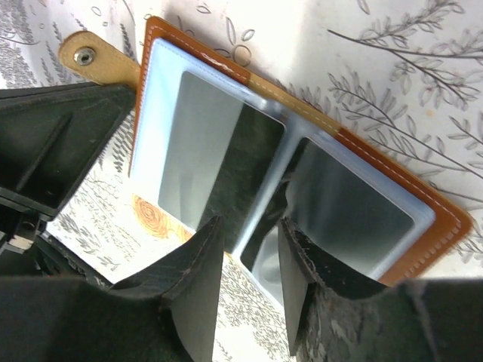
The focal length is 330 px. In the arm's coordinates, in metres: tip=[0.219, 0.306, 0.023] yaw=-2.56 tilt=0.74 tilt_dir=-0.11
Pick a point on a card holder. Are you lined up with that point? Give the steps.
Card holder: pixel (448, 224)
Where the gripper would land if it went straight down: (264, 214)
Error right in the picture ≈ 0.075 m
Error up in the picture ≈ 0.019 m (measured parallel to the ground, though from here the point appears below the landing spot)
Picture right, in the arm's axes = (cos(yaw), sin(yaw)) = (cos(-2.56), sin(-2.56)) = (-0.836, -0.549)
Picture up, in the arm's axes = (-sin(yaw), cos(yaw)) = (0.549, -0.836)
Move = error right × picture right + error up × picture up = 0.075 × (-0.836, -0.549) + 0.019 × (0.549, -0.836) = (-0.052, -0.057) m
Goal = tip + move = (0.219, 0.306) + (-0.052, -0.057) = (0.167, 0.249) m
Distance to move = √((-0.052)² + (-0.057)²) = 0.077 m
Lined up (within 0.02 m)? 0.077 ≥ 0.02, so no
